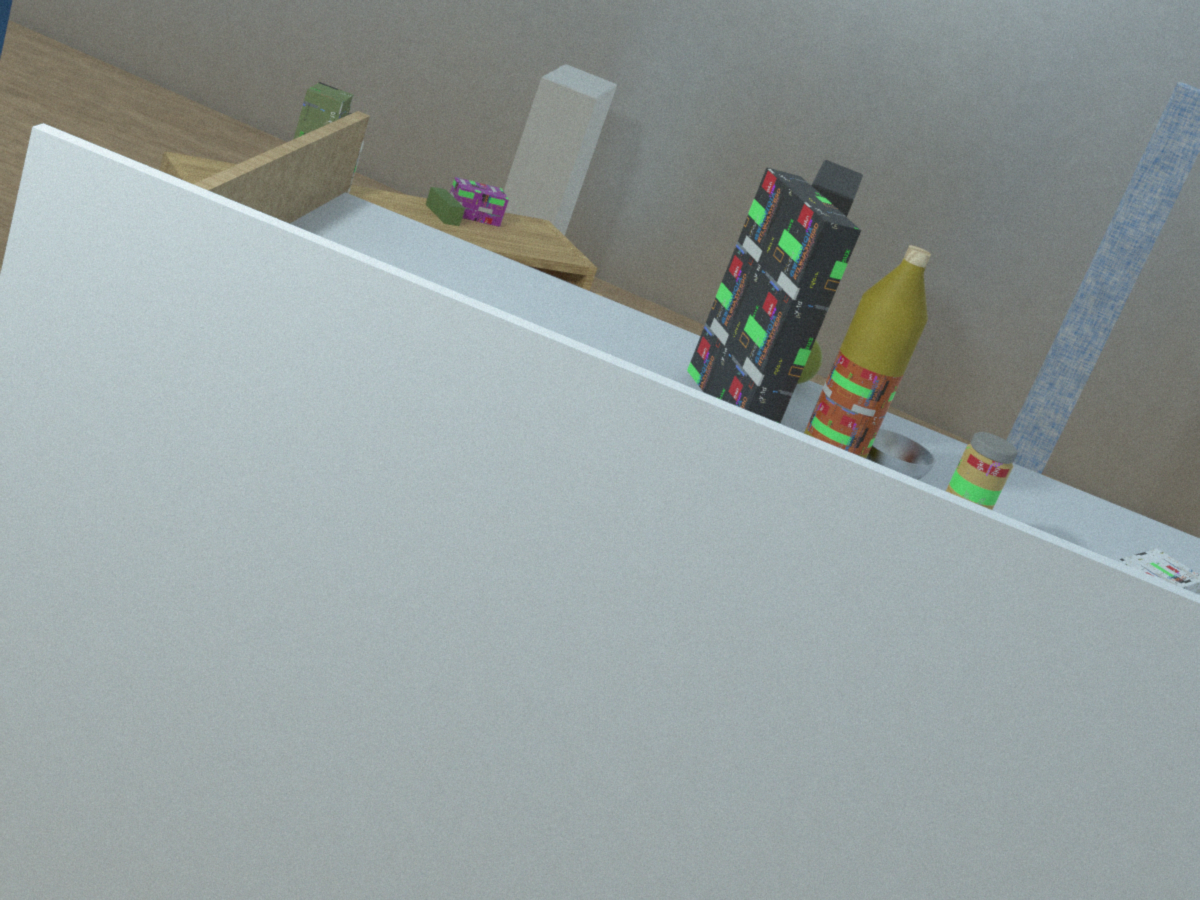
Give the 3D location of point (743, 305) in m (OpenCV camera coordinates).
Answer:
(0.191, -0.193, 2.334)

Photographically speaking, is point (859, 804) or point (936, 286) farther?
point (936, 286)

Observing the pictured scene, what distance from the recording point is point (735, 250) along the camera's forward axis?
2380 millimetres

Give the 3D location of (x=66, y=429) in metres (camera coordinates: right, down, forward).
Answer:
(-0.526, -0.020, 1.724)

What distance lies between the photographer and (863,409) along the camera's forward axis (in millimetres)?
2233

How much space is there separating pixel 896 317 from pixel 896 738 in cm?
69.8

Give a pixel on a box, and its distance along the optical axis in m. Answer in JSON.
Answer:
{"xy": [773, 296], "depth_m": 2.263}

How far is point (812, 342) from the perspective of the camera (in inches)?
88.82

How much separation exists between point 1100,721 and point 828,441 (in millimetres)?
726

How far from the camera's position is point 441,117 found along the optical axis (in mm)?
5663

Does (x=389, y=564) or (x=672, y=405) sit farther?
(x=389, y=564)

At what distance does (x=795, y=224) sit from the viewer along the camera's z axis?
2.241 m

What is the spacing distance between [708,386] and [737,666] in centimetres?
78.7

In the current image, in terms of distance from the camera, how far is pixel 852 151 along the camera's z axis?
5304mm

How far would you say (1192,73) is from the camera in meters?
4.958

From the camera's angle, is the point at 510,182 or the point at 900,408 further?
the point at 900,408

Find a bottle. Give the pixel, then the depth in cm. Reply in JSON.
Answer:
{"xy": [873, 358], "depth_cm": 220.6}

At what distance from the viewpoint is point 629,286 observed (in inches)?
222.08

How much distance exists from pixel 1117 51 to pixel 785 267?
3.152 m
